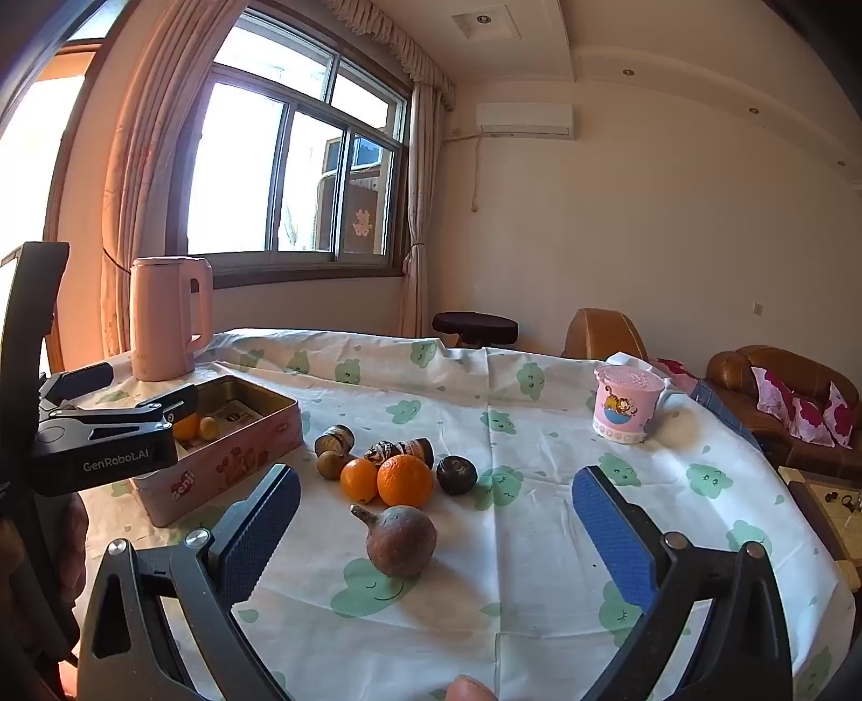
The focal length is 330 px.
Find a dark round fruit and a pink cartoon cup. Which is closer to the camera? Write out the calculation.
Dark round fruit: pixel (456, 473), depth ~ 28.2 cm
Pink cartoon cup: pixel (626, 398), depth ~ 36.5 cm
Depths: 28.2 < 36.5
Closer to the camera: dark round fruit
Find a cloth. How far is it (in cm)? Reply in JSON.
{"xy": [516, 604], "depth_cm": 16.8}
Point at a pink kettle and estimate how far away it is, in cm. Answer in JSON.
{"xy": [160, 305], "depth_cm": 41.1}
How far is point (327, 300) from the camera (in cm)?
181.4
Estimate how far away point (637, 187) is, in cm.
186.5
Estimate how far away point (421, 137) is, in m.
2.03
